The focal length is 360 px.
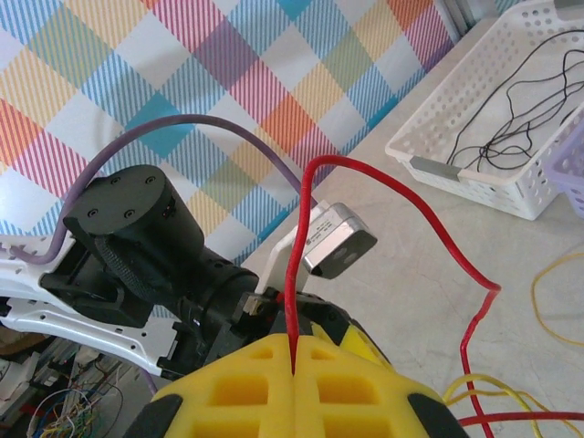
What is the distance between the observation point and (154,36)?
59.3cm

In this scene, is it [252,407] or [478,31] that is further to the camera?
[478,31]

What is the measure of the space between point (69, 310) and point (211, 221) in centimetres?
45.7

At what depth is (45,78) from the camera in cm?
56.6

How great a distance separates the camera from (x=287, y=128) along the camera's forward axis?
73.5 cm

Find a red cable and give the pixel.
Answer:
(294, 265)

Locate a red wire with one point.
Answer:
[298, 247]

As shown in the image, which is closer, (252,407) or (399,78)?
(252,407)

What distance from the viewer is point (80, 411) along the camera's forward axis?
0.786 metres

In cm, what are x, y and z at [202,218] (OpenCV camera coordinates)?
(-17.9, -0.4, 74.9)

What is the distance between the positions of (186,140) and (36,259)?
0.415 m

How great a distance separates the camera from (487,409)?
1.063 ft

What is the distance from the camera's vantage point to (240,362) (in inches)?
2.99

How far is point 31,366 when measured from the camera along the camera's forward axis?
3.835 ft

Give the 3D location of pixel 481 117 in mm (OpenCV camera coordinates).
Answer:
(297, -158, 546)

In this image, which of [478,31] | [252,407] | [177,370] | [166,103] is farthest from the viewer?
[478,31]

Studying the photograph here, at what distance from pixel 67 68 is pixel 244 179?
35.3cm

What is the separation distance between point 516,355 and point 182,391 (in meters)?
0.370

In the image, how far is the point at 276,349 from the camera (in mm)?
83
